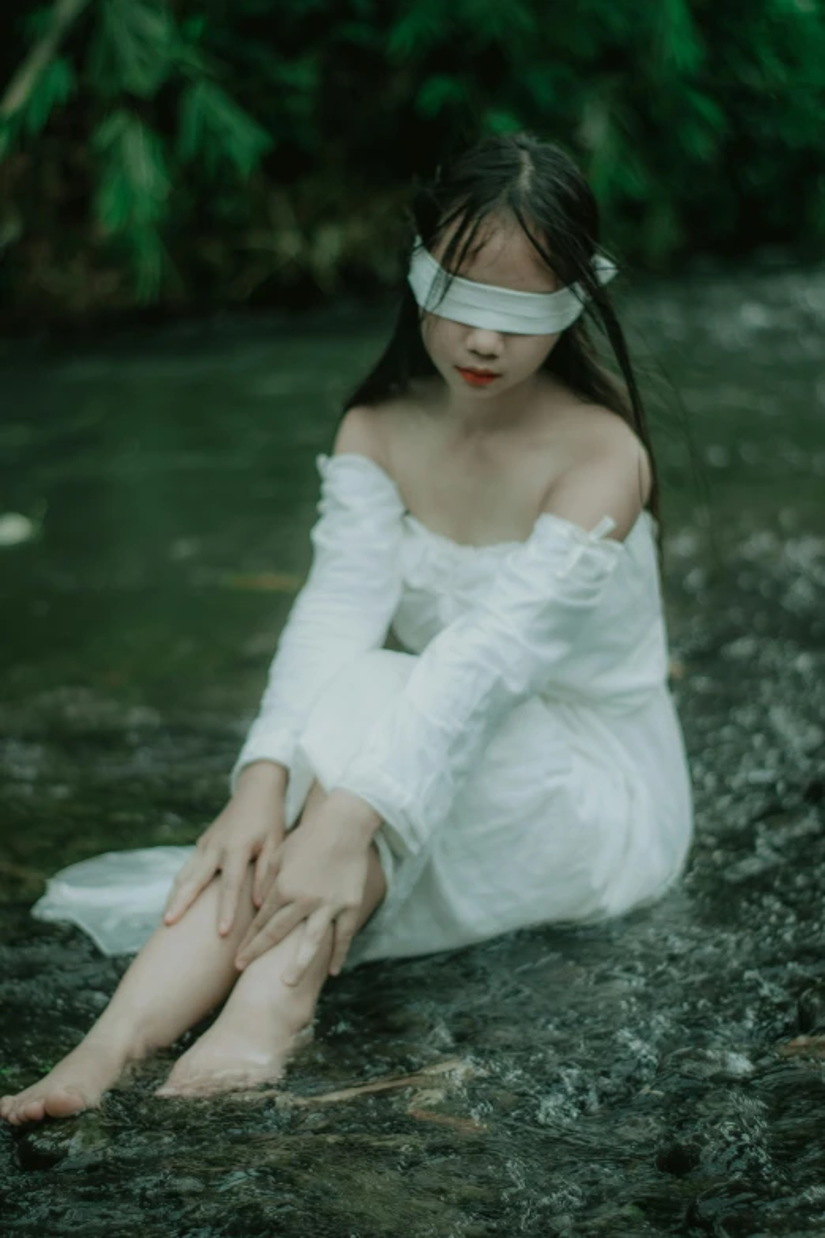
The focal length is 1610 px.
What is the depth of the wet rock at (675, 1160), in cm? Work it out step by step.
Edge pixels: (656, 1160), (699, 1160)
Real span ≈ 4.6 cm
Span in the image = 699 - 656 = 43 px
Depth = focal length * real span / span in the image = 1610 * 4.6 / 43 = 172.2 cm
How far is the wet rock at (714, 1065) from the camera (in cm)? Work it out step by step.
Edge pixels: (662, 1065), (754, 1064)
Real span ≈ 11.4 cm
Span in the image = sqrt((754 - 662)^2 + (1065 - 1064)^2) = 92 px
Depth = focal length * real span / span in the image = 1610 * 11.4 / 92 = 199.5 cm
